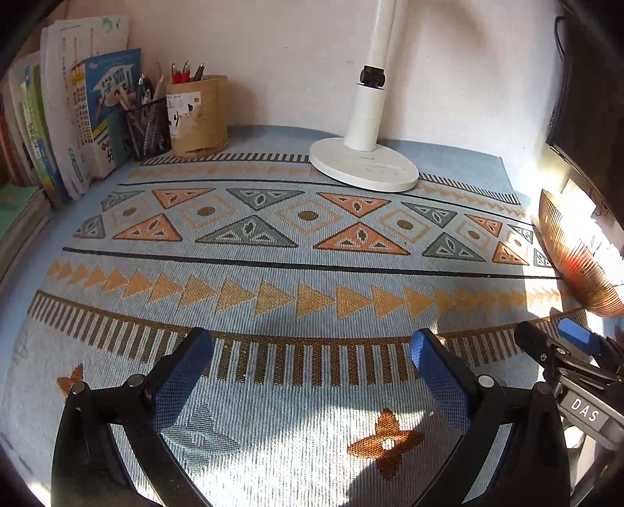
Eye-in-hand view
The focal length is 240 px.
distance camera the surface at (361, 220)
(in inches)
=> 9.1 in.
Depth to the surface at (249, 311), please. (in inches)
=> 5.9 in.
Find the distance between the surface at (477, 198) and the camera. (in inches)
=> 12.6 in.
Depth check: which is nearer the camera, the surface at (139, 139) or the surface at (243, 414)?
=> The surface at (243, 414).
closer to camera: the surface at (271, 409) or the surface at (459, 124)?
=> The surface at (271, 409).
